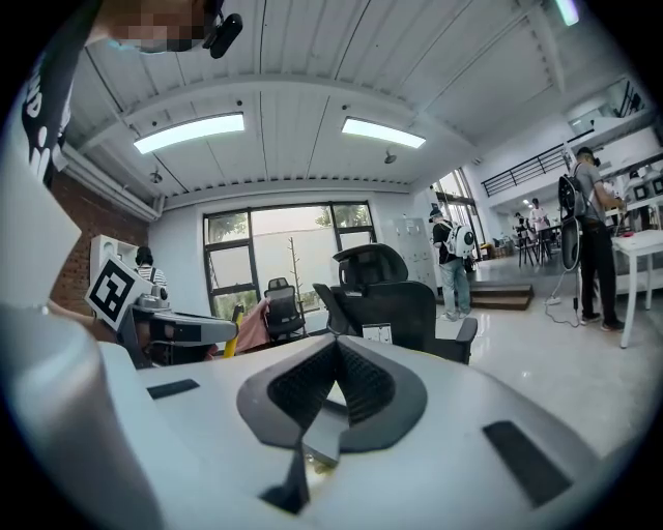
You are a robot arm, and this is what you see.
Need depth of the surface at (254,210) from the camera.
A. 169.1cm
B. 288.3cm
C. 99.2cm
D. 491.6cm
B
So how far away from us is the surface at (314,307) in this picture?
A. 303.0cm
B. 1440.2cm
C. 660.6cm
A
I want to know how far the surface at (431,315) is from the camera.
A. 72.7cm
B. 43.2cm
B
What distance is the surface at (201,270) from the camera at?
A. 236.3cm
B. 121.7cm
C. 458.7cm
A
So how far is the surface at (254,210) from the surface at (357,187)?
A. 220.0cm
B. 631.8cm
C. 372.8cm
A
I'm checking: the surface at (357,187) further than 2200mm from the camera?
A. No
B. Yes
B
